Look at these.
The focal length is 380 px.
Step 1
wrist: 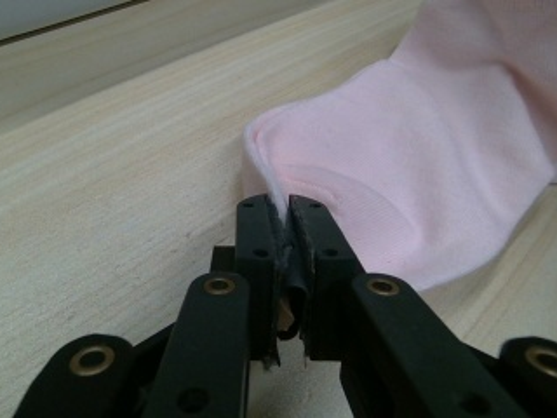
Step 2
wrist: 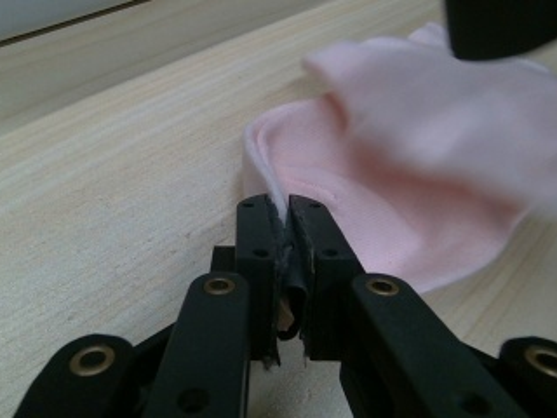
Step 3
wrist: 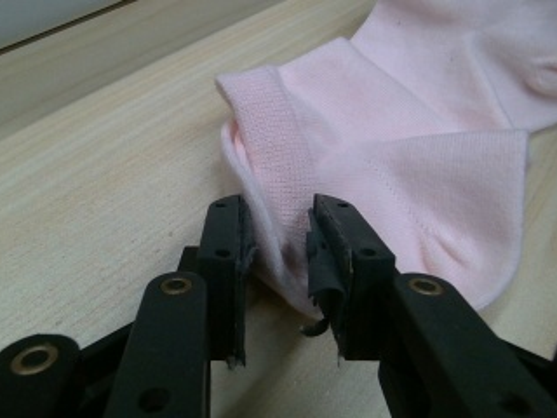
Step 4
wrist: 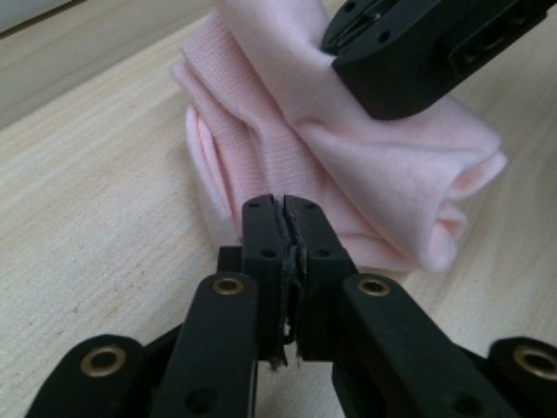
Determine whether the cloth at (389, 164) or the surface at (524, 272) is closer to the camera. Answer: the cloth at (389, 164)
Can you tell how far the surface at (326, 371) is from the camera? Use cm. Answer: 9.9 centimeters
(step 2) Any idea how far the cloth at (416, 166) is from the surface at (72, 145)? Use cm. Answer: 11.4 centimeters
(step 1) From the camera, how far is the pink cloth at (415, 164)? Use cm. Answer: 13.1 centimeters
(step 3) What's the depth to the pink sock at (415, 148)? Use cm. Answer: 11.5 centimeters
